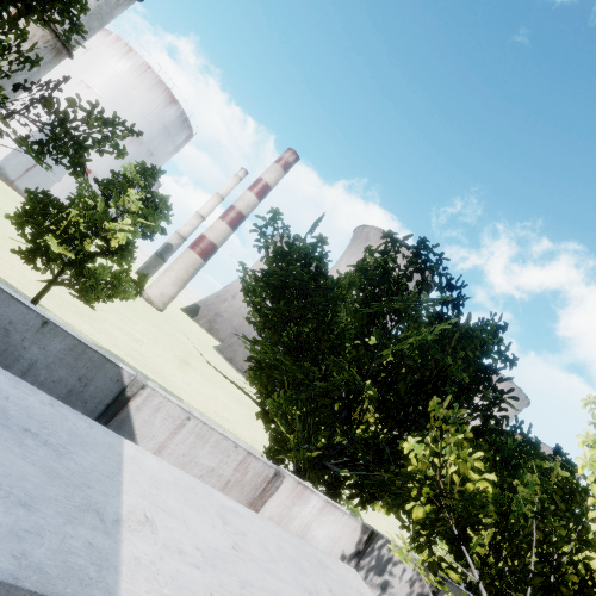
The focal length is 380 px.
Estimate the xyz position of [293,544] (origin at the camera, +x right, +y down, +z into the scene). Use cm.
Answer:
(-3, 314, 480)

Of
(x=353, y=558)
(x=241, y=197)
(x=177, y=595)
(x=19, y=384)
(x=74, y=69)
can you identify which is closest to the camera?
(x=177, y=595)

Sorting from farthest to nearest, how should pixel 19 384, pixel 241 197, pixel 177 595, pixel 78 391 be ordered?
pixel 241 197 > pixel 78 391 > pixel 19 384 > pixel 177 595

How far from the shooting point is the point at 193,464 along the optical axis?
601cm

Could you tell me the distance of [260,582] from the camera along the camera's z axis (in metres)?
3.43

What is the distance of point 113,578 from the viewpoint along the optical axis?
92.0 inches

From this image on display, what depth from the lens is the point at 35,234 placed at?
1237 centimetres

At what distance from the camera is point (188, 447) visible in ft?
19.5

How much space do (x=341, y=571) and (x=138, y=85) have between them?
91.3 meters

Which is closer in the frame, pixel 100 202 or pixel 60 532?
pixel 60 532

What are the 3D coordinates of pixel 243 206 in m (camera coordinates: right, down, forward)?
(-9.46, -16.43, 70.79)

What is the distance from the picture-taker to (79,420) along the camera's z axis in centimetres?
383

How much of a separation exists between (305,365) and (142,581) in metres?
6.19

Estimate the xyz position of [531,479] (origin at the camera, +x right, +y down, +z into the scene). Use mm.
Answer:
(4738, 3691, 7261)

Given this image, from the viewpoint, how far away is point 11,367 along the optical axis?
501 centimetres

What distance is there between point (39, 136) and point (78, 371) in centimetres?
8612

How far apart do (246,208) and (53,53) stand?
33810 millimetres

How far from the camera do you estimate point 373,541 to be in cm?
782

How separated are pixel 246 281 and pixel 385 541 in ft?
27.7

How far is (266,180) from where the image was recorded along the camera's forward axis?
236 ft

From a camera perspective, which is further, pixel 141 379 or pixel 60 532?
pixel 141 379

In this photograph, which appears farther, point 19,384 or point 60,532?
point 19,384

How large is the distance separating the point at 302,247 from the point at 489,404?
5490 millimetres
